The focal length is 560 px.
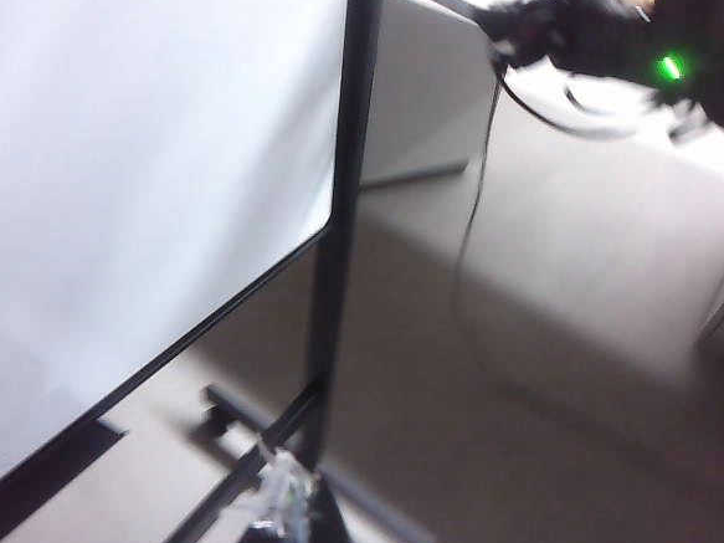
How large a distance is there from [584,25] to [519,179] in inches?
63.69

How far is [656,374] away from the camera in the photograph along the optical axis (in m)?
1.427

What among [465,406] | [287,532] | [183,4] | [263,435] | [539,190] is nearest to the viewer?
[287,532]

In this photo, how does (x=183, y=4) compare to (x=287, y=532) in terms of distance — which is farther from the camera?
(x=183, y=4)

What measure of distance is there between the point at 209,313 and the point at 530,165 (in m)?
1.795

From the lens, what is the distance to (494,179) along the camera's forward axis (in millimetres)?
1985

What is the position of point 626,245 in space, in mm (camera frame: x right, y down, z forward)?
(836, -83, 1795)

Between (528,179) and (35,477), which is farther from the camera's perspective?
(528,179)

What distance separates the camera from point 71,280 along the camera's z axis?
358 millimetres

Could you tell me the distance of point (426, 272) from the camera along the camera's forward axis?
1600 millimetres

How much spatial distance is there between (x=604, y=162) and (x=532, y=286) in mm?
833

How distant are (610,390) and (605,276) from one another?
42.5cm

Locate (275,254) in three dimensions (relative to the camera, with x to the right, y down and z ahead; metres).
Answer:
(-0.088, -0.018, 0.567)

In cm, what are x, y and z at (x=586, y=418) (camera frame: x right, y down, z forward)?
(51.6, 33.7, 130.9)

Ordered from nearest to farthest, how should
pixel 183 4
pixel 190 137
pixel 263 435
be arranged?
pixel 183 4, pixel 190 137, pixel 263 435

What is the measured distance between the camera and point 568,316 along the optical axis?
153.9 centimetres

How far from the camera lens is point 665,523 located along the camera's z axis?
1152 mm

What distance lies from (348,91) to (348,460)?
0.841 metres

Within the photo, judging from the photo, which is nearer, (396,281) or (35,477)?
(35,477)

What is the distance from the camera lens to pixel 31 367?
1.193ft

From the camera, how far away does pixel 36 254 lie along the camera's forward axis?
0.326 metres

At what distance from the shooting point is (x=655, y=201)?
199.3cm

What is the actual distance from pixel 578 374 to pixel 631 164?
112.2cm
